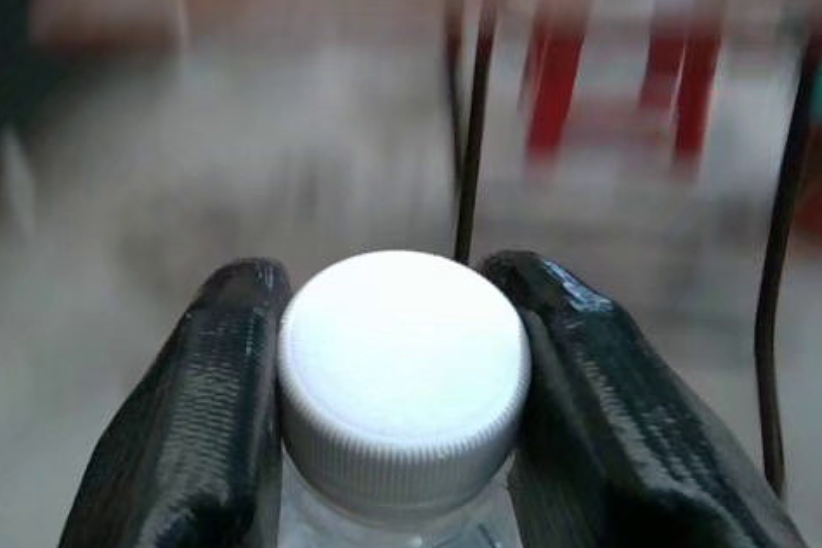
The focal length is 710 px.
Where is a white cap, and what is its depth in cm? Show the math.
Pixel: (404, 354)
Opposite edges: (404, 252), (404, 517)
Size in the image = 517 - 252 = 265 px
Physical size ≈ 3.1 cm
Distance from the camera = focal length · physical size / size in the image = 710 · 3.1 / 265 = 8.3 cm
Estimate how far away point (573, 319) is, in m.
0.075
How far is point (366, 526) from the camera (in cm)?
7.9
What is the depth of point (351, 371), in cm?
7.6
